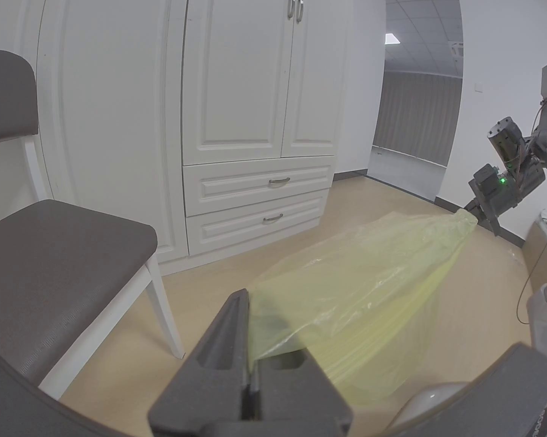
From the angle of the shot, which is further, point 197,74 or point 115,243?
point 197,74

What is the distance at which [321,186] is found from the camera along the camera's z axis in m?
1.03

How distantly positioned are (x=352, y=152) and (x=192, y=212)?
6.729ft

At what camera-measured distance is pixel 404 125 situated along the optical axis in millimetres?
5274

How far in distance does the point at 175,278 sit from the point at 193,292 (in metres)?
0.10

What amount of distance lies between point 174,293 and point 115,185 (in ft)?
1.43

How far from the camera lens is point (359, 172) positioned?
2451 millimetres

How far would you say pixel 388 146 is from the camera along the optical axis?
570.9 centimetres

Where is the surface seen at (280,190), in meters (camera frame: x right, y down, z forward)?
(0.031, -0.122, 0.856)

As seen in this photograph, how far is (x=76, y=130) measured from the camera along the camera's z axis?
0.31 meters

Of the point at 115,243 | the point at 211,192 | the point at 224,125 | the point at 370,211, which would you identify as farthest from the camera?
the point at 370,211

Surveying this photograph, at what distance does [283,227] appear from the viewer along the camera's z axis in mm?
1002

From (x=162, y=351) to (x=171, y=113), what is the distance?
0.69 m

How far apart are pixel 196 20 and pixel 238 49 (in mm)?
160

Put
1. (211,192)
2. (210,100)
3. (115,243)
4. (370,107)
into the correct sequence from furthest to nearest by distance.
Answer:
(370,107), (211,192), (210,100), (115,243)

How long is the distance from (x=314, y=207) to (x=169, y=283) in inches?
32.03

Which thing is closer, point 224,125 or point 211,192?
point 224,125

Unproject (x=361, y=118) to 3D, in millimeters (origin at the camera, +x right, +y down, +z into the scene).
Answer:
(1034, -1104, 1975)

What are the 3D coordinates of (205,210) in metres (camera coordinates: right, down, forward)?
(-0.242, -0.026, 0.674)

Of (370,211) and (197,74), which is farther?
(370,211)

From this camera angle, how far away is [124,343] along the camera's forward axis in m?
0.44

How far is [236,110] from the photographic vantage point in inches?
22.28

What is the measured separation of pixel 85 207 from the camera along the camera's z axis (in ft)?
1.34
